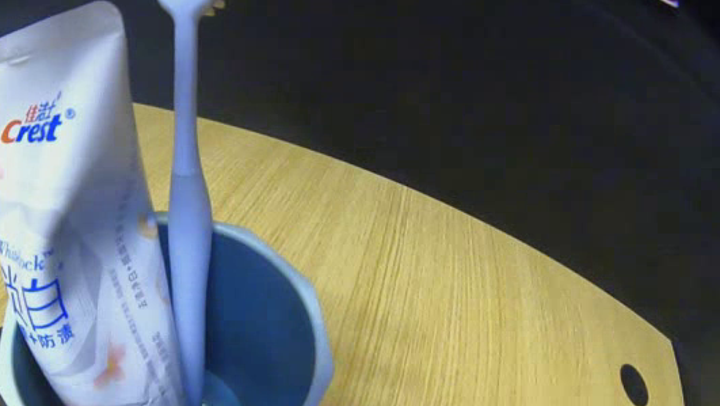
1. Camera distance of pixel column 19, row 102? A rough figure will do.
I'd estimate 65mm.
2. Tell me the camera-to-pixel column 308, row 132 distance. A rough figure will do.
Roughly 441mm from the viewpoint.
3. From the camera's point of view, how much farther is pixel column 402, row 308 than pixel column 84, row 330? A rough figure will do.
Approximately 215mm.
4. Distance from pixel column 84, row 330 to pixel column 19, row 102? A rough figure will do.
Roughly 58mm in a straight line.
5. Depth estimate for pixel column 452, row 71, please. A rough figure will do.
Looks like 347mm.
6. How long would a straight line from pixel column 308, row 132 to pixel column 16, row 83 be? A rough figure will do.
roughly 379mm
